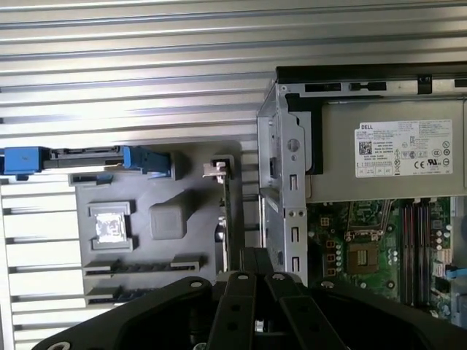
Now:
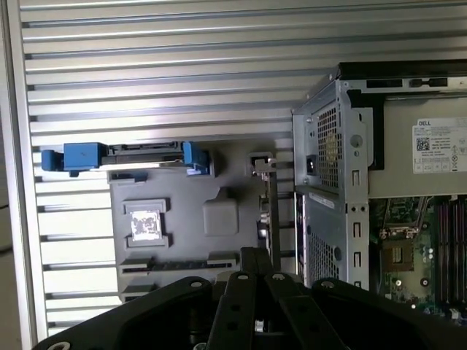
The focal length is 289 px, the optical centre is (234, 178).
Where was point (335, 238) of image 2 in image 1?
[279, 242]
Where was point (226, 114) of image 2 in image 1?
[191, 117]
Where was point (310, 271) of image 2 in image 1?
hidden
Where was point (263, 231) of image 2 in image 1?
[220, 234]
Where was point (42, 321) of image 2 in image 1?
[8, 324]
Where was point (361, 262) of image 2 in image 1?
[299, 266]
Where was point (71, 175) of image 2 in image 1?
[18, 178]
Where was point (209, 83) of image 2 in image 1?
[174, 85]
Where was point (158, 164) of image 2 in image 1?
[103, 168]
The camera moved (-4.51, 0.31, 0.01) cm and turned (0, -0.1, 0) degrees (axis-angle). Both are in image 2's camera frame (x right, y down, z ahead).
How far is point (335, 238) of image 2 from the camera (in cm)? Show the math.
Same point in image 1: (279, 242)
Lens distortion: small
Without the rotation = (279, 242) rotated by (0, 0.1, 0) degrees = (280, 242)
Parallax in x = 280 - 335 = -55 px
Pixels from centre = 280 - 234 = 46 px
Depth = (focal length * move right - pixels from centre * move ahead) / parallax = (289 * (-4.51) - 46 * 0.01) / (-55) = (-1303.39 - 0.46) / (-55) = -1303.85 / (-55) = 23.7 cm
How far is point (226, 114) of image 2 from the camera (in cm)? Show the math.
Same point in image 1: (191, 117)
Lens distortion: small
Without the rotation = (191, 117) rotated by (0, 0.1, 0) degrees = (192, 117)
Parallax in x = 192 - 226 = -34 px
Pixels from centre = 192 - 234 = -42 px
Depth = (focal length * move right - pixels from centre * move ahead) / parallax = (289 * (-4.51) - (-42) * 0.01) / (-34) = (-1303.39 - (-0.42)) / (-34) = -1302.97 / (-34) = 38.3 cm
